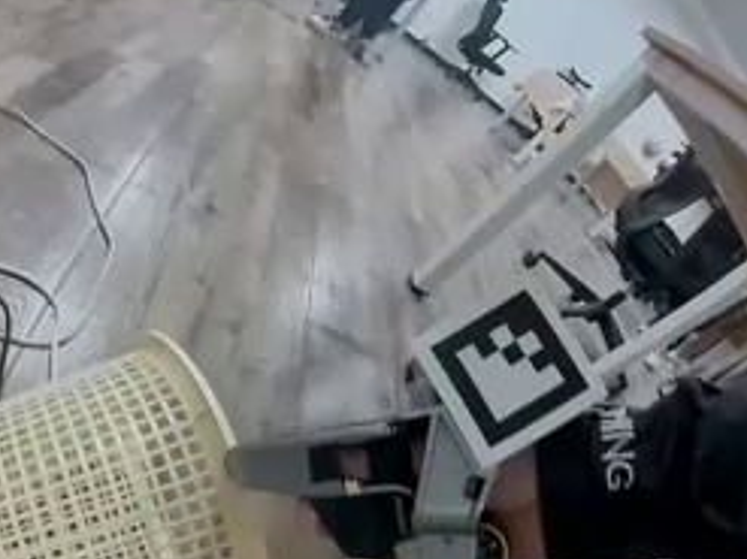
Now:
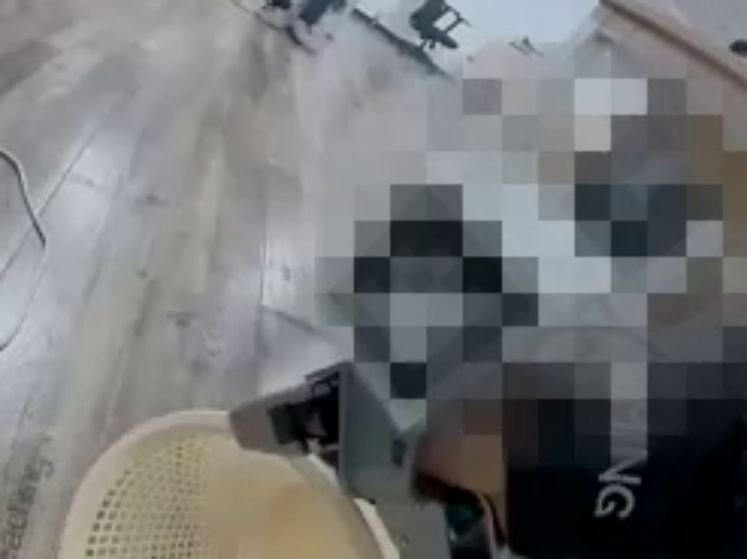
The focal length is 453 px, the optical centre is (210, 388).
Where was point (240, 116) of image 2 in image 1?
[293, 133]
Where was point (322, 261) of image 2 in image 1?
[366, 281]
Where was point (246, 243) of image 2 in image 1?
[296, 258]
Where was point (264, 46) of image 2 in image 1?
[317, 65]
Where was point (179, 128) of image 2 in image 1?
[236, 142]
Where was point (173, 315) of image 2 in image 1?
[227, 322]
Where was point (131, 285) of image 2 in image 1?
[189, 290]
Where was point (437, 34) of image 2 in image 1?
[484, 60]
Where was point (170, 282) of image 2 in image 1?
[225, 290]
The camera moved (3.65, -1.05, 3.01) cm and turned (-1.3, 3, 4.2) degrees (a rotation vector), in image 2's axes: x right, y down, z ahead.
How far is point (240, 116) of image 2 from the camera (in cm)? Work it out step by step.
Same point in image 1: (293, 133)
Lens distortion: too large to triangulate
Depth ≈ 118.1 cm
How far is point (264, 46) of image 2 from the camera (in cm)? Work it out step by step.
Same point in image 1: (317, 65)
Lens distortion: too large to triangulate
Depth ≈ 174.9 cm
